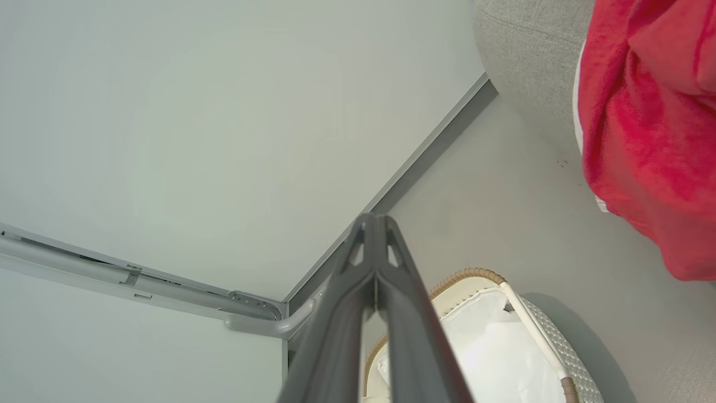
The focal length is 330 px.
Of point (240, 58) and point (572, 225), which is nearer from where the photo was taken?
point (572, 225)

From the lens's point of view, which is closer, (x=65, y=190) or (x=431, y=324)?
(x=431, y=324)

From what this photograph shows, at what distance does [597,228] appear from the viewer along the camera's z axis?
0.456 meters

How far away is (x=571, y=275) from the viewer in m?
0.462

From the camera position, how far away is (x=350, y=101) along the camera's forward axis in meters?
0.668

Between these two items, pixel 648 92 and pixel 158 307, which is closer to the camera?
pixel 648 92

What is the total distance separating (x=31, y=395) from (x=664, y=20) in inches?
34.00

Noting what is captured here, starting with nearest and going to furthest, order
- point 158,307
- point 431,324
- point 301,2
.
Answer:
point 431,324 → point 301,2 → point 158,307

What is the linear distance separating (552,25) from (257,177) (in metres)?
0.630

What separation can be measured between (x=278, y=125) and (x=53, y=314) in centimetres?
56.2

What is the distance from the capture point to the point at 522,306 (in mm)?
336

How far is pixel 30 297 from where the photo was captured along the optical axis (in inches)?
24.05

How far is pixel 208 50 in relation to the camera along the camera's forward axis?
0.572 metres

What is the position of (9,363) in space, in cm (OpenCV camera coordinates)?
(-58.0, 27.0, 52.6)

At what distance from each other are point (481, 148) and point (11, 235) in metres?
1.058

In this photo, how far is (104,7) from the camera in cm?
50.6

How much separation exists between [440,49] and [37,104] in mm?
743

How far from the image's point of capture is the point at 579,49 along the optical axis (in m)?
0.221

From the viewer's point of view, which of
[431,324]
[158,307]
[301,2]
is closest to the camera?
[431,324]

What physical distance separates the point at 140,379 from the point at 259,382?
0.829 feet

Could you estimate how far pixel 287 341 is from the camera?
2.985ft

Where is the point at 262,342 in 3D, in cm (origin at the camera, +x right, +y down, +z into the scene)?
(-24.7, 36.7, 86.2)

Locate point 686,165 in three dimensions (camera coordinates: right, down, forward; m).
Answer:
(0.168, -0.018, 0.159)
